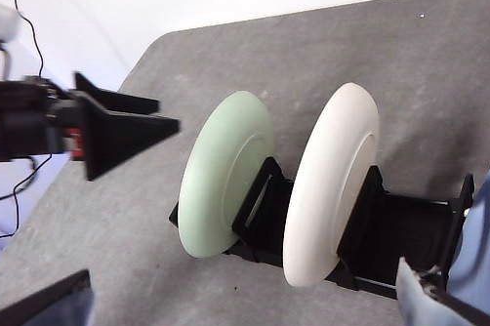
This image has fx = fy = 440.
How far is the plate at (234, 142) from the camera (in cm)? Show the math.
Real span ≈ 18.2 cm
Edge pixels: (189, 254), (255, 96)
Span in pixels = √((255 − 189)² + (254 − 96)²) = 171 px
Depth = focal length × real span ÷ span in pixels = 440 × 18.2 ÷ 171 = 46.8 cm
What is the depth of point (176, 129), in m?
0.39
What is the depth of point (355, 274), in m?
0.46
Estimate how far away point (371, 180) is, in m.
0.46
